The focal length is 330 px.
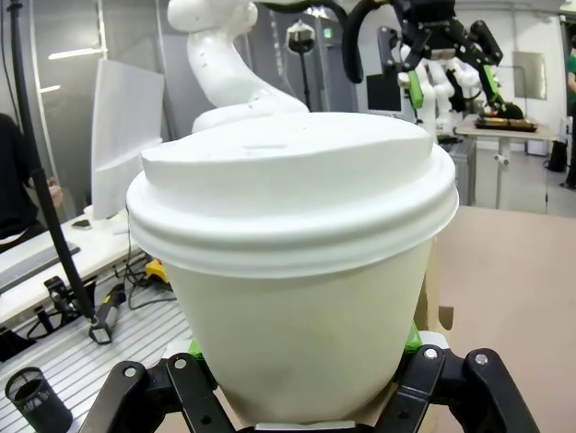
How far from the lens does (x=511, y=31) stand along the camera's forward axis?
13.168 ft

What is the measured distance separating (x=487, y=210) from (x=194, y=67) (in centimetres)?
71.3

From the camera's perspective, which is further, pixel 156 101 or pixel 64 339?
pixel 156 101

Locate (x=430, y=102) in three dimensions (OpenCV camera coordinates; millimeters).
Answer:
(843, -671, 1784)

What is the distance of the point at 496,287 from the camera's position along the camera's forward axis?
39.0cm

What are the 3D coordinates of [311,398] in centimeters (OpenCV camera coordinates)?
(0.7, 5.0, 8.3)

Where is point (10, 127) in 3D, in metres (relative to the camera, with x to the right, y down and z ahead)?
(-1.102, -0.359, 0.970)

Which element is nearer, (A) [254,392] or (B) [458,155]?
(A) [254,392]

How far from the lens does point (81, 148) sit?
106.57 inches

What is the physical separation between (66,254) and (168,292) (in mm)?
341

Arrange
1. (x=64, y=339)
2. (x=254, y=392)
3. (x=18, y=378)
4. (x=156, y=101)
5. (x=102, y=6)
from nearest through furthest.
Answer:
1. (x=254, y=392)
2. (x=18, y=378)
3. (x=64, y=339)
4. (x=156, y=101)
5. (x=102, y=6)

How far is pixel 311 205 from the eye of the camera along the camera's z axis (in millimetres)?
59

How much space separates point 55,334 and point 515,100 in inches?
240.05

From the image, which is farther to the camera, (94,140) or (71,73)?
(71,73)

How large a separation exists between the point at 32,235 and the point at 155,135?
0.680 meters

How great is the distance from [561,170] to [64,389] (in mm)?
5249

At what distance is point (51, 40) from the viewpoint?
7.303 feet

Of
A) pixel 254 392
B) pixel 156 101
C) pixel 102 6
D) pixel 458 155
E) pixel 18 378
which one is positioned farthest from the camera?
pixel 102 6

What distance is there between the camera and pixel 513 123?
1.588 meters

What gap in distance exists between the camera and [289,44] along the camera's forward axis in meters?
1.979

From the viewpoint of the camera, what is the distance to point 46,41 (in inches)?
86.22

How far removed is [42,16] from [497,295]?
363.8 centimetres

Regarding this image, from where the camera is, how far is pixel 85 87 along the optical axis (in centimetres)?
263.0
